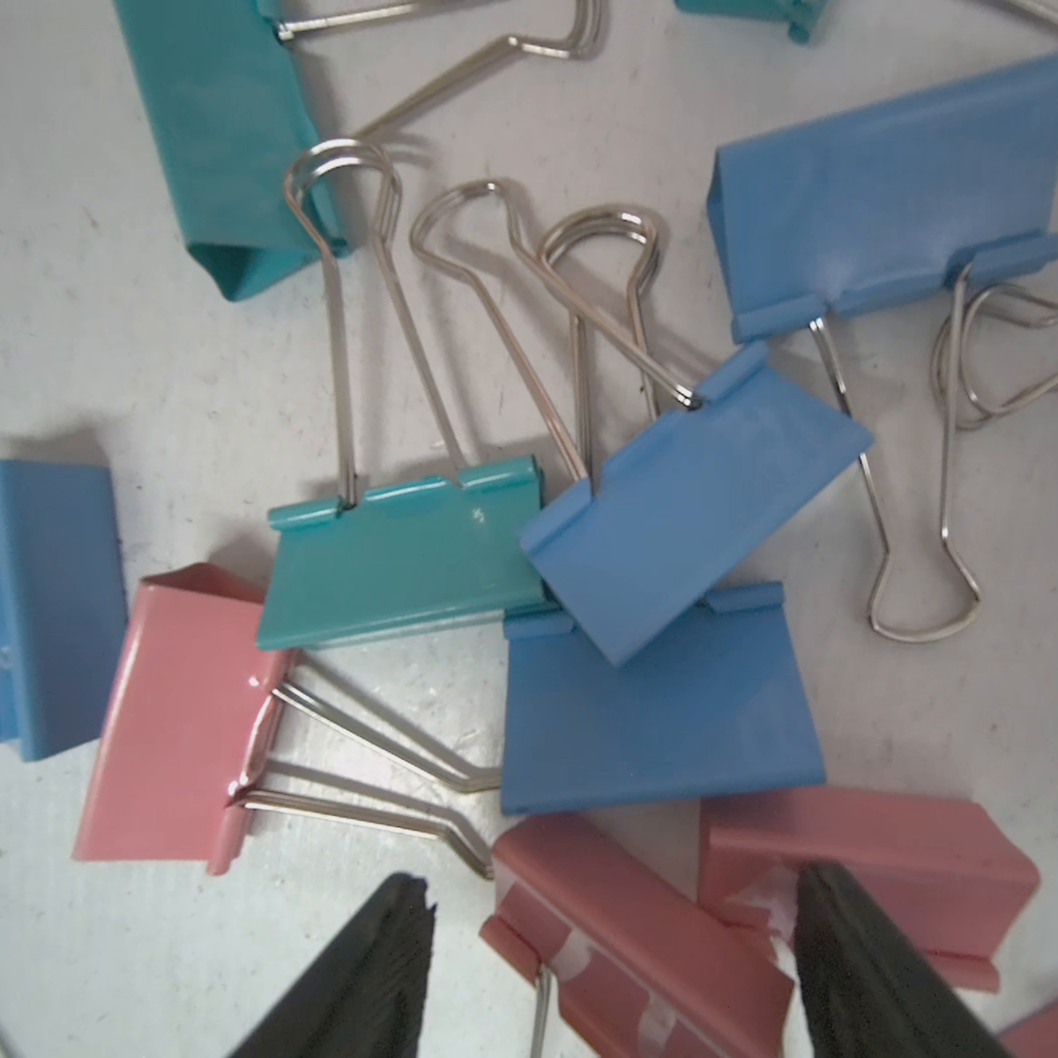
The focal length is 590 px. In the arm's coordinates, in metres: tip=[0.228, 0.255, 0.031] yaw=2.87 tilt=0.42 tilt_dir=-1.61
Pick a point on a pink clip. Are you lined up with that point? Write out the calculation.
Pink clip: at (638, 962)
Going straight down, the gripper lands at: (599, 890)
Error right in the picture ≈ 0.006 m
Error up in the picture ≈ -0.007 m
Picture right, in the arm's axes = (cos(yaw), sin(yaw)) = (cos(2.87), sin(2.87)) = (-0.963, 0.268)
Picture up, in the arm's axes = (-sin(yaw), cos(yaw)) = (-0.268, -0.963)
Move = error right × picture right + error up × picture up = 0.006 × (-0.963, 0.268) + (-0.007) × (-0.268, -0.963) = (-0.004, 0.008) m
Goal = tip + move = (0.228, 0.255) + (-0.004, 0.008) = (0.224, 0.263) m
Length of the move = √((-0.004)² + 0.008²) = 0.009 m
Lined up (within 0.02 m)? 0.009 < 0.02, so yes
